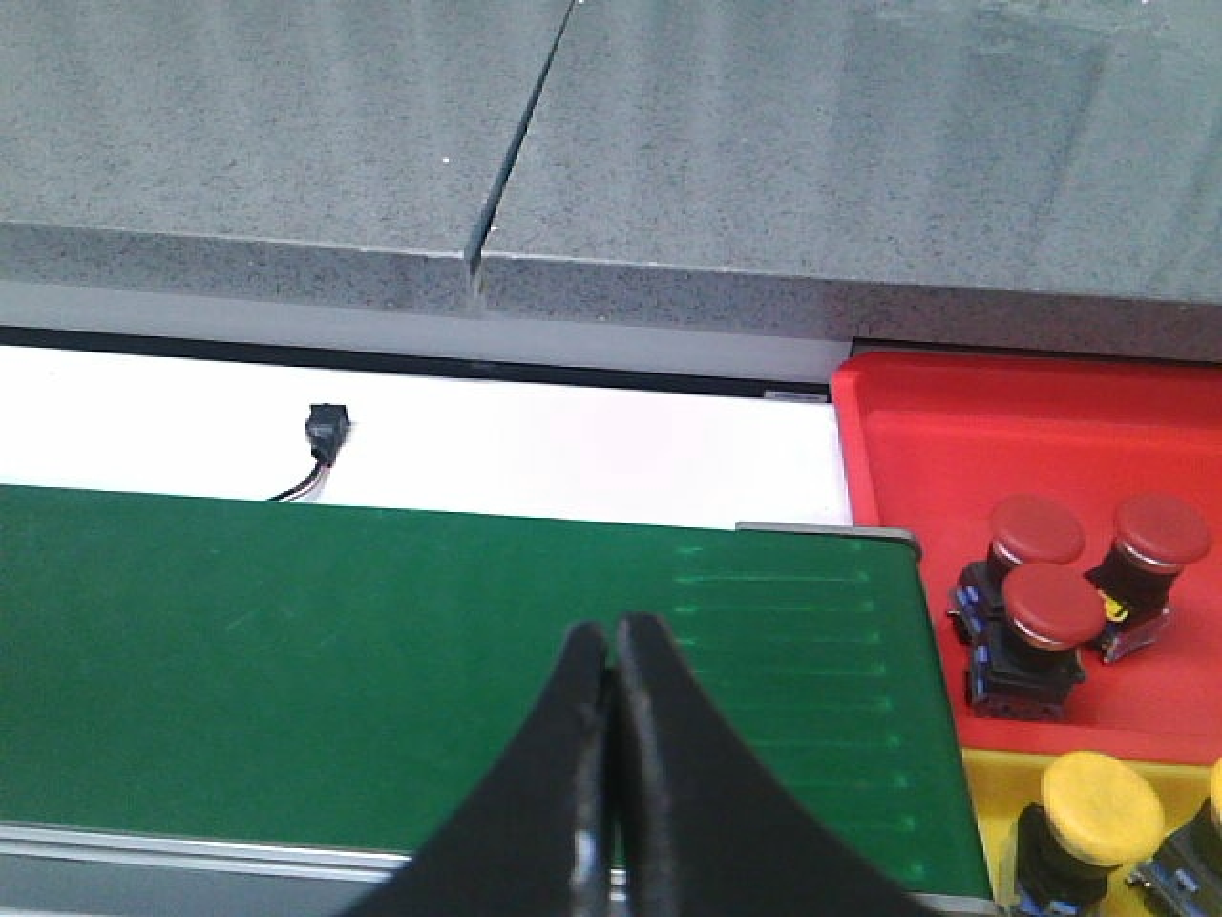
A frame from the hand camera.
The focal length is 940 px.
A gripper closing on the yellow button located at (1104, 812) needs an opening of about 3.7 centimeters.
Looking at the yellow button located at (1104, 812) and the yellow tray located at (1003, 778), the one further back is the yellow tray.
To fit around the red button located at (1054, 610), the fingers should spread 3.5 centimeters.
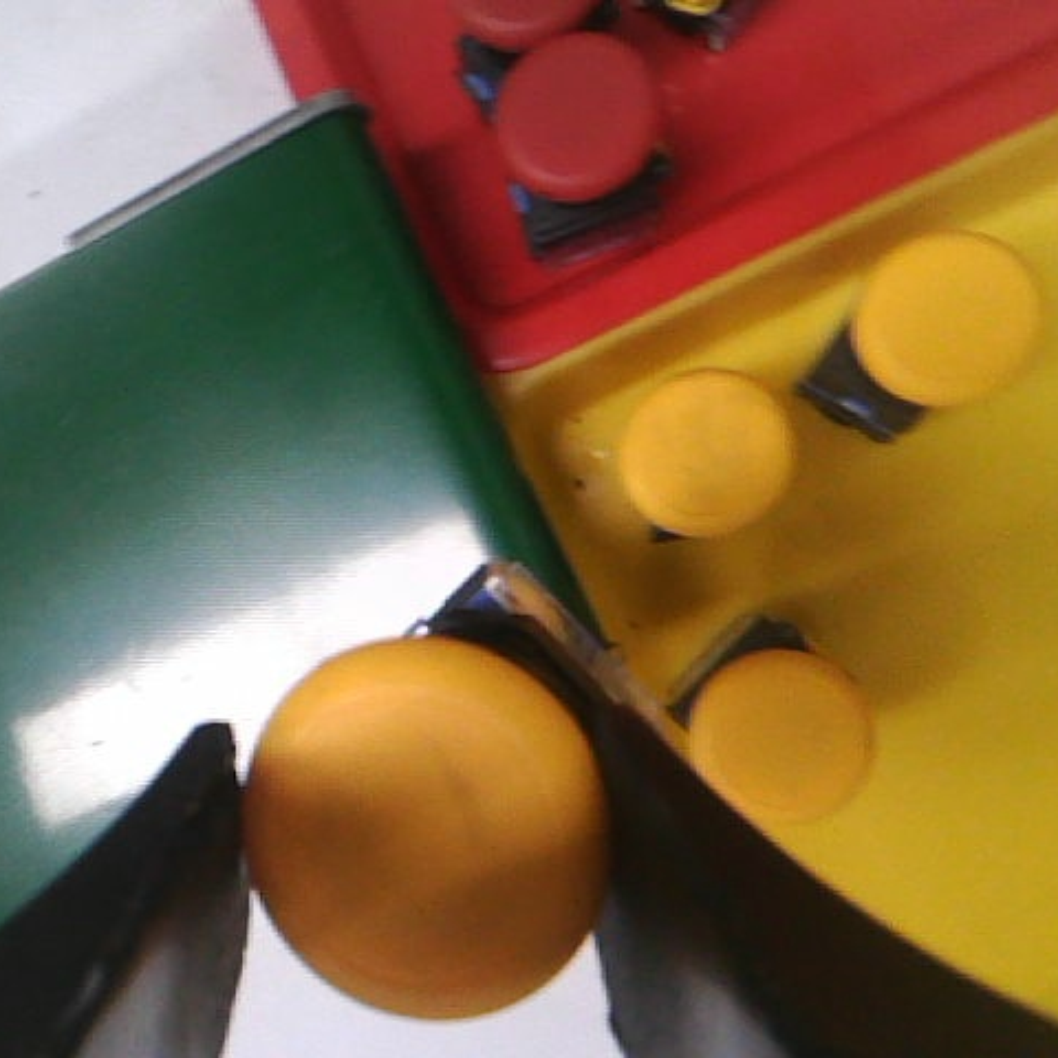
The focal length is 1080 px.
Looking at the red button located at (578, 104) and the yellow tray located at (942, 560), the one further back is the yellow tray.
